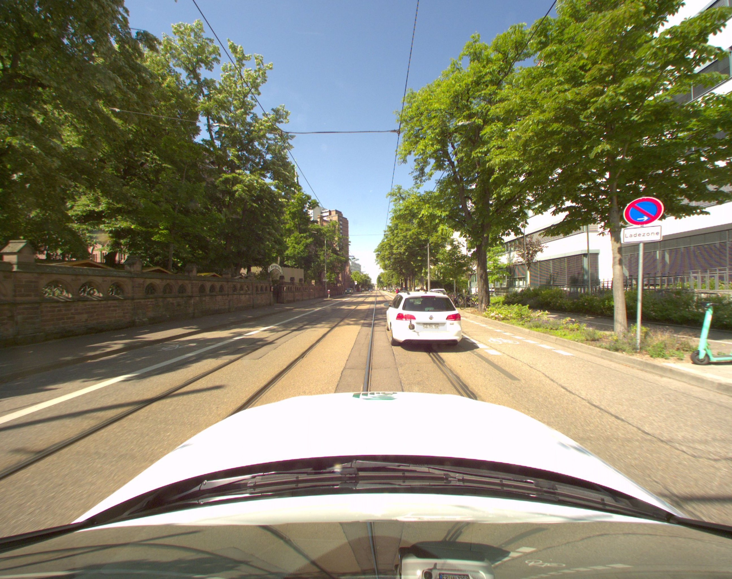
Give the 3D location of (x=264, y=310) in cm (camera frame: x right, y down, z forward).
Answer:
(-807, 170, 2067)

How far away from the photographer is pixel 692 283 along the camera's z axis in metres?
14.2

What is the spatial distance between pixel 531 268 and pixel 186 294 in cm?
3131

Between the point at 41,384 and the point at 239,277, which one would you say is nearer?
the point at 41,384

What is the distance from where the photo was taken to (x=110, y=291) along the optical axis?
1027 cm

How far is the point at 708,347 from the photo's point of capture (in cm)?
564

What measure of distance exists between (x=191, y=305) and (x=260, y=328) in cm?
581

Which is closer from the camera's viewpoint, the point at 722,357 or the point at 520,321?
the point at 722,357

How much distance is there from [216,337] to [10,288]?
5108 millimetres

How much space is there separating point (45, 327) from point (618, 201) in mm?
16752

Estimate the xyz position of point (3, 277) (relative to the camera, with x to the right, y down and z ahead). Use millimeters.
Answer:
(-9669, -260, 7207)

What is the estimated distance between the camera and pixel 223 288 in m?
17.8

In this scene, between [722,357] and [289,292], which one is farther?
[289,292]

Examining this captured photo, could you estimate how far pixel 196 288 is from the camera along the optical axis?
583 inches

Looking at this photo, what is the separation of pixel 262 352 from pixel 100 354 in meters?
4.31

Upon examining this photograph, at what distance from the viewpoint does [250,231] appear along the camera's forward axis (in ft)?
76.9

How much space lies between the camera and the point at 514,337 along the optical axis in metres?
8.43

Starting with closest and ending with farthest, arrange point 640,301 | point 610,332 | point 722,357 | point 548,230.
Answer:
1. point 722,357
2. point 610,332
3. point 548,230
4. point 640,301

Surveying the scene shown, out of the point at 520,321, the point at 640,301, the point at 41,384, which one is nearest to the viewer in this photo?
the point at 41,384

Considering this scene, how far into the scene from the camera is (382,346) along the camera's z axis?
23.5 feet

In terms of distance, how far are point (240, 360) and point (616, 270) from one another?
27.0 meters

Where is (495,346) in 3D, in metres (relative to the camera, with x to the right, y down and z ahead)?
(3.21, 1.50, 7.08)

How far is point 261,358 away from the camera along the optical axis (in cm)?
626
